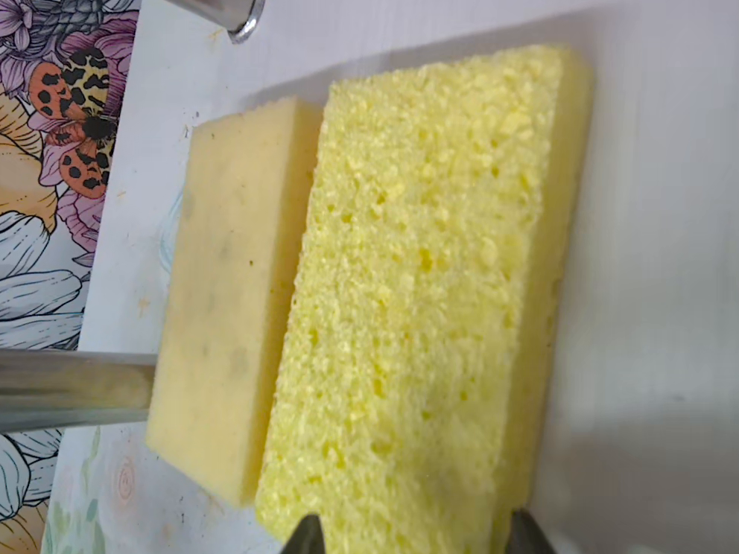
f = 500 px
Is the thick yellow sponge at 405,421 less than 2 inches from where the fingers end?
Yep.
